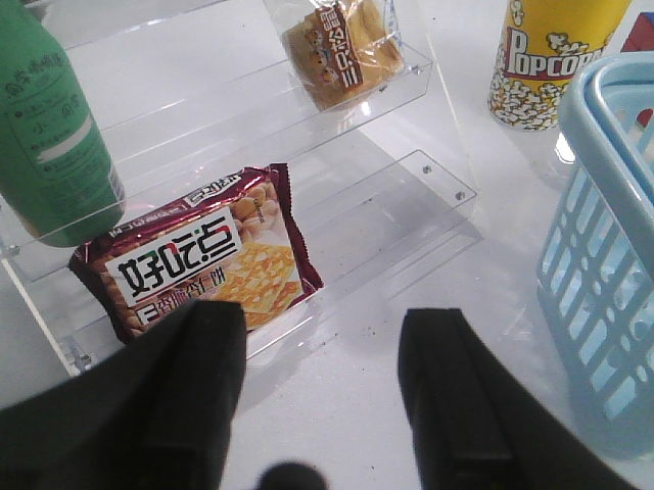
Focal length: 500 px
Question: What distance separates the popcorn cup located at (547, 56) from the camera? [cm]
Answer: 48.6cm

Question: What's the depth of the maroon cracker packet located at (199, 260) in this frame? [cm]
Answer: 32.1cm

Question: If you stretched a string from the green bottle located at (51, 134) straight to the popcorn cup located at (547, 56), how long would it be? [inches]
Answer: 17.1in

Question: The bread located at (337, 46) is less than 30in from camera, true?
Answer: Yep

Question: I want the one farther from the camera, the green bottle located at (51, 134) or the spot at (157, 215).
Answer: The spot at (157, 215)

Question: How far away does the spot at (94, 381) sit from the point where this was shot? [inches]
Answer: 3.1in

